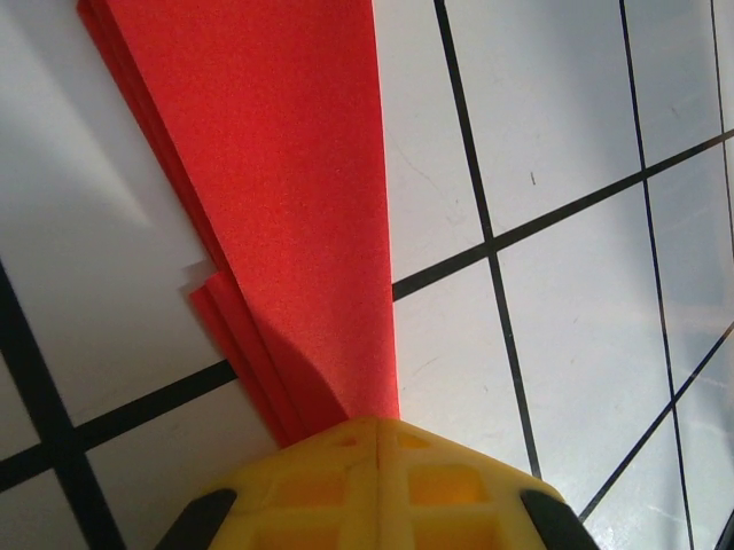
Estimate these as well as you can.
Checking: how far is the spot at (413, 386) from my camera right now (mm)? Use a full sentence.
The spot at (413, 386) lies at roughly 104 millimeters from the camera.

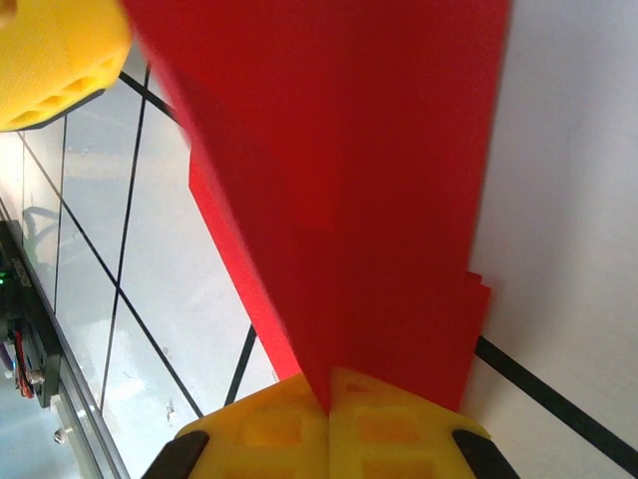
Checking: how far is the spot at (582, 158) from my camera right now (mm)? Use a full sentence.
The spot at (582, 158) lies at roughly 62 millimeters from the camera.

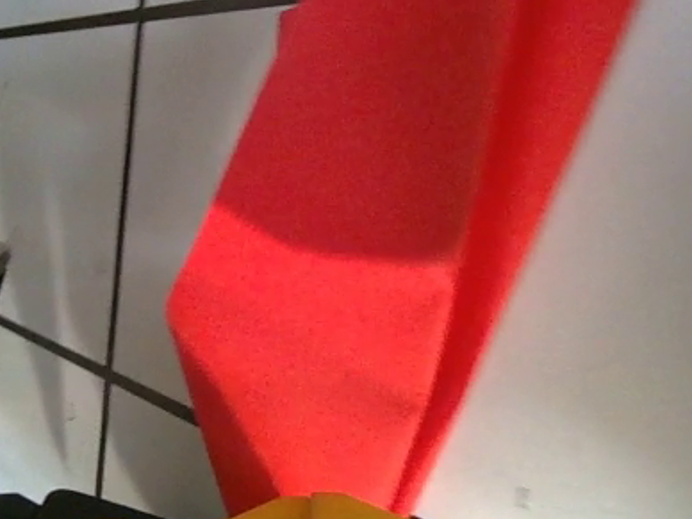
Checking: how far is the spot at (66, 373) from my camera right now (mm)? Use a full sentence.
The spot at (66, 373) lies at roughly 211 millimeters from the camera.

